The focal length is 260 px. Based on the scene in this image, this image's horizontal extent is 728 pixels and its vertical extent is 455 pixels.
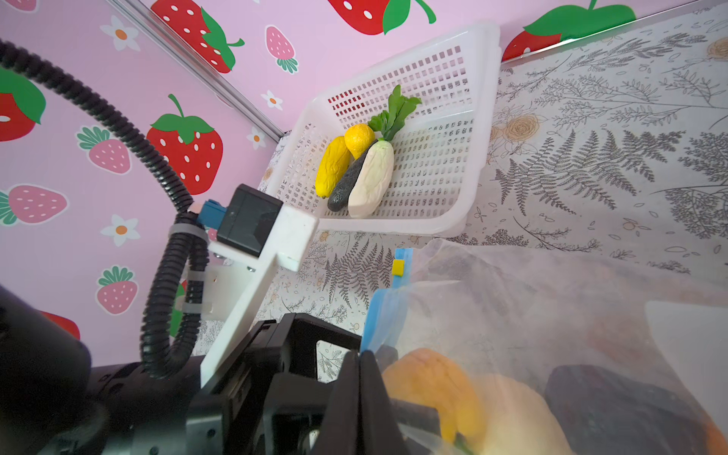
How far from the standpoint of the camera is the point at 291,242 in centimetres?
12.8

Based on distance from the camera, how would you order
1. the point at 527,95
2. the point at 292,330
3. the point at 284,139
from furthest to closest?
1. the point at 284,139
2. the point at 527,95
3. the point at 292,330

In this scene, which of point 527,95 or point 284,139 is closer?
point 527,95

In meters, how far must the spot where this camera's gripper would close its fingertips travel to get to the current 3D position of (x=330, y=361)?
0.294

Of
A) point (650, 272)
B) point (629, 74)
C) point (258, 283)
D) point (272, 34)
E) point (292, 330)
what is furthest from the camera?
point (272, 34)

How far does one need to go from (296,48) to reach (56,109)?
467 mm

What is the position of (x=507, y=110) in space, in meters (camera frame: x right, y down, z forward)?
(0.206, -0.145, 0.356)

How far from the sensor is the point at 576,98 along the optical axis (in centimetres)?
30.8

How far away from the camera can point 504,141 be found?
0.339 metres

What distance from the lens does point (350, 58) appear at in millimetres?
514

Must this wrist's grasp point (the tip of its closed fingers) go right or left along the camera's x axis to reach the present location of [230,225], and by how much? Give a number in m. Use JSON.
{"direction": "left", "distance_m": 0.063}

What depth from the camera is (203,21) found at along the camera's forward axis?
548 mm

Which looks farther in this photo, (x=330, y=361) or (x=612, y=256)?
(x=330, y=361)

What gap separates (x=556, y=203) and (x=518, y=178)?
0.051 meters

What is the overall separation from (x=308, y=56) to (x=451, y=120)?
0.339 metres

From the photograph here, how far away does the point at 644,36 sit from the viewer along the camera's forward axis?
29.3cm

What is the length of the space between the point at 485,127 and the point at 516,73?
21.4 centimetres

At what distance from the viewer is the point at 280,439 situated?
3.76 inches

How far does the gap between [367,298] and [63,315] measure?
0.604m

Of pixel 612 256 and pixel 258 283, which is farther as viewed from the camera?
pixel 612 256

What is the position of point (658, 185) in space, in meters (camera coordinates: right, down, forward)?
(0.272, -0.031, 0.232)

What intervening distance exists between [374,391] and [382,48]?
20.86 inches

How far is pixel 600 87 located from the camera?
0.974 feet

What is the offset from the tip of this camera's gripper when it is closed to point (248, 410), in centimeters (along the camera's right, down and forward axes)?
(-5.3, 3.6, 3.0)

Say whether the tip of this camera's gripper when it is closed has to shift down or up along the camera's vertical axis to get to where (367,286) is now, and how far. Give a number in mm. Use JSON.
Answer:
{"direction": "down", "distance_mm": 37}

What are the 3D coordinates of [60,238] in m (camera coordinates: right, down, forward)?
(-0.576, 0.030, 0.491)

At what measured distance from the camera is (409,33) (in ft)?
1.424
